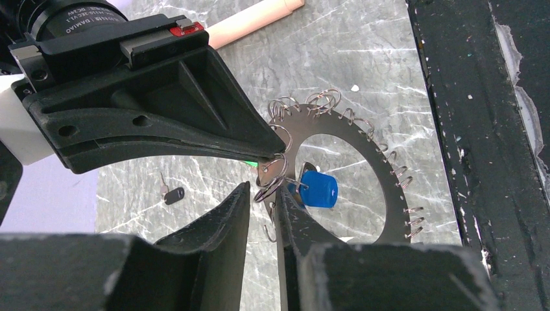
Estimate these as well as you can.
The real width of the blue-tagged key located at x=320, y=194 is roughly 1.0 inches.
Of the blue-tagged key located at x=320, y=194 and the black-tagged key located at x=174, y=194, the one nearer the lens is the blue-tagged key.
